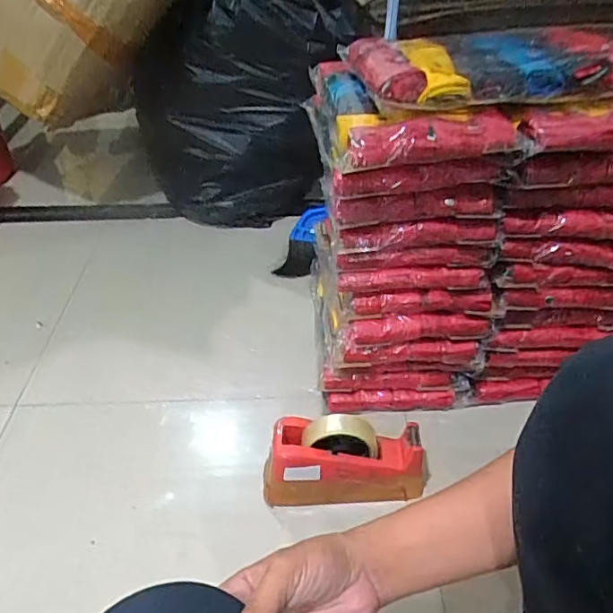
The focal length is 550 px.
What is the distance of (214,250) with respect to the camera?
112.9cm

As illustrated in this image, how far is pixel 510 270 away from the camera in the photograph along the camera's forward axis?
0.70 m

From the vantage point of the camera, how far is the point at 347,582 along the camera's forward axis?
409mm

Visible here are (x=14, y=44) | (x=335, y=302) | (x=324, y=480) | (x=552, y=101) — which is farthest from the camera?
(x=14, y=44)

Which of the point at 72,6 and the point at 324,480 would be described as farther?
the point at 72,6

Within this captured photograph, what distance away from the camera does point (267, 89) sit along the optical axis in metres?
0.96

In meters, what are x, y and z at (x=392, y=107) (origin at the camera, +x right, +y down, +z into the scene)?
(0.092, -0.212, 0.584)

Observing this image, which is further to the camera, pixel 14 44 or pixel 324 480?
pixel 14 44

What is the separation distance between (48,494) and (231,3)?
80.6cm

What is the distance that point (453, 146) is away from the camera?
1.895 ft

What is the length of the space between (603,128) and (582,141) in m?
0.03

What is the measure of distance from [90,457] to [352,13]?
0.80 meters

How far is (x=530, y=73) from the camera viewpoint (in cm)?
60.6

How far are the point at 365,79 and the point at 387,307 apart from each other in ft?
0.94

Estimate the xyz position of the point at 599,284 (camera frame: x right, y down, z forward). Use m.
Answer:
(0.380, -0.029, 0.711)

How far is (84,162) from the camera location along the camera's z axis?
2202 millimetres

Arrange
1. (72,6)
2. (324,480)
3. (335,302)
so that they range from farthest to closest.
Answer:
(72,6) → (335,302) → (324,480)

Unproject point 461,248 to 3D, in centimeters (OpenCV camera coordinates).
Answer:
(19.5, -7.2, 68.6)

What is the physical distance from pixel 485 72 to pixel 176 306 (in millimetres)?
705

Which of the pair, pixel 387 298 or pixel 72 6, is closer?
pixel 387 298

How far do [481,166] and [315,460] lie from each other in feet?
1.27

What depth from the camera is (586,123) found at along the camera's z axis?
59.0cm

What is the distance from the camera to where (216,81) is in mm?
998
